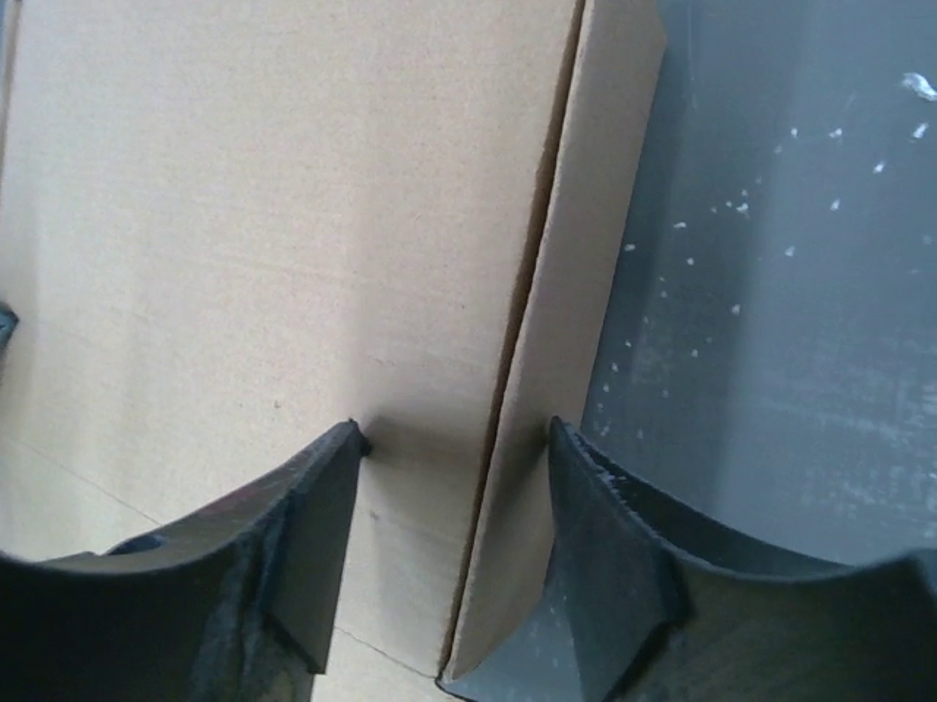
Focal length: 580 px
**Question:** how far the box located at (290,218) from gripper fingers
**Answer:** About 2.9 inches from the box located at (290,218).

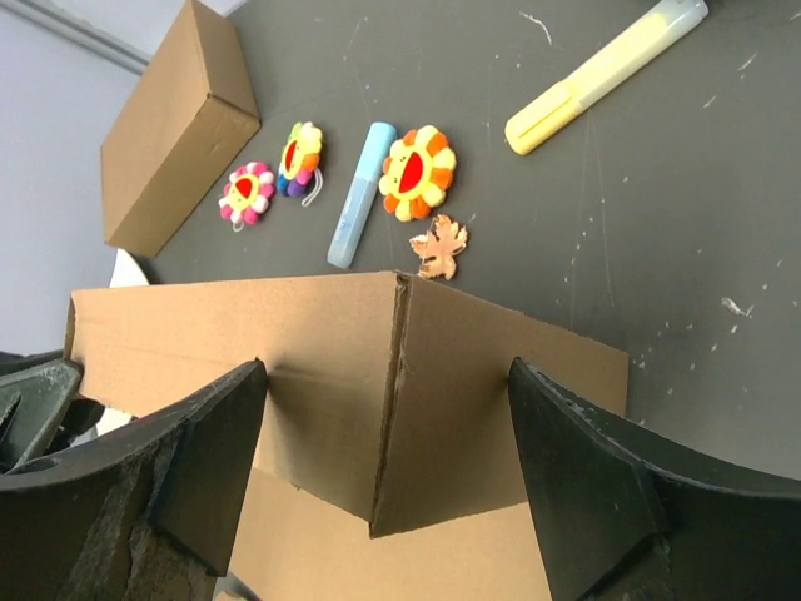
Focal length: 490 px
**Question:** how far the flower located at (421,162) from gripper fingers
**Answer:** About 9.0 inches from the flower located at (421,162).

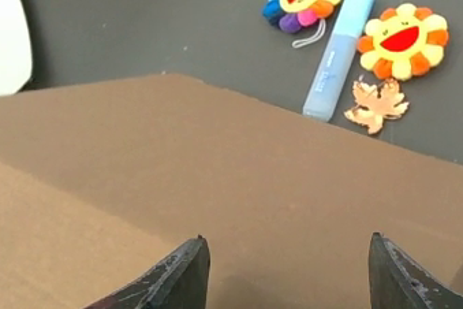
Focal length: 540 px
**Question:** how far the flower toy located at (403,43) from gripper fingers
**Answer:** About 11.3 inches from the flower toy located at (403,43).

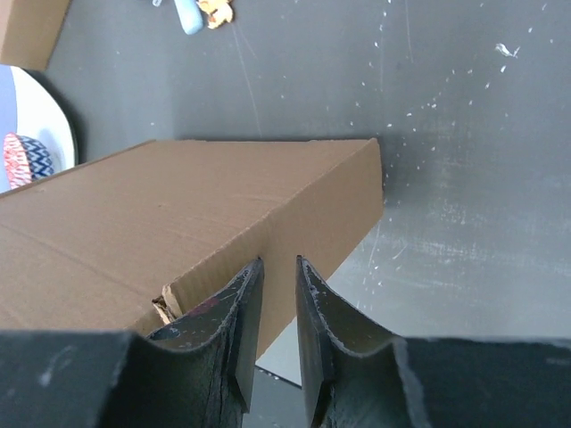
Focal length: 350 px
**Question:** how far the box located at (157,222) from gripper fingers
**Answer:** About 2.7 inches from the box located at (157,222).

